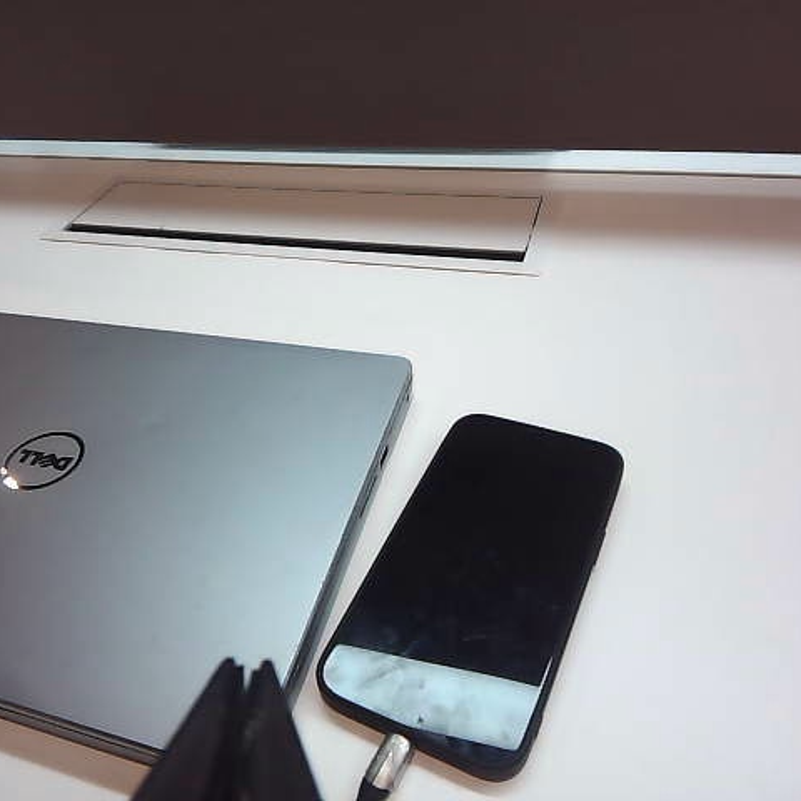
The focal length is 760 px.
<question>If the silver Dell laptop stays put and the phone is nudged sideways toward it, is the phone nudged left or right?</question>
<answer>Left</answer>
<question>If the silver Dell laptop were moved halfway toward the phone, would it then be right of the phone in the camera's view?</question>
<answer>No</answer>
